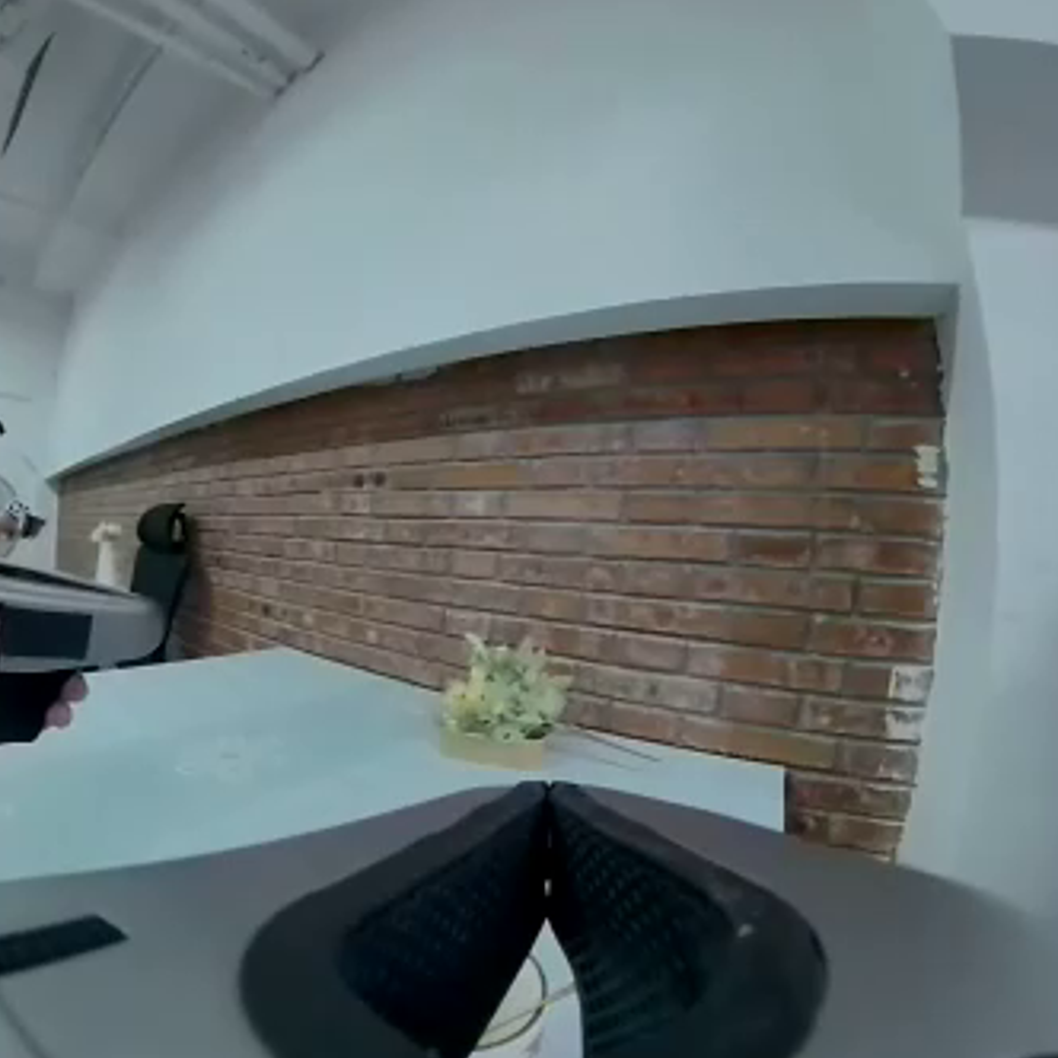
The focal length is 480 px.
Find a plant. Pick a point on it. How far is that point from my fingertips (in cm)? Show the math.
Where the fingertips would meet: at (530, 768), depth ≈ 10.7 cm
Plant: at (508, 696), depth ≈ 66.3 cm
Ahead = object depth − fingertip depth = 66.3 − 10.7 = 55.6 cm
Right of the fingertips ≈ -6.7 cm
Down from the fingertips ≈ 16.6 cm
Distance = √(ahead² + right² + down²) = √(55.6² + (-6.7)² + 16.6²) = 58.4 cm
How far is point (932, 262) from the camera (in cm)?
46.4
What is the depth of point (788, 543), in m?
0.66
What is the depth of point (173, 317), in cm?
146.5
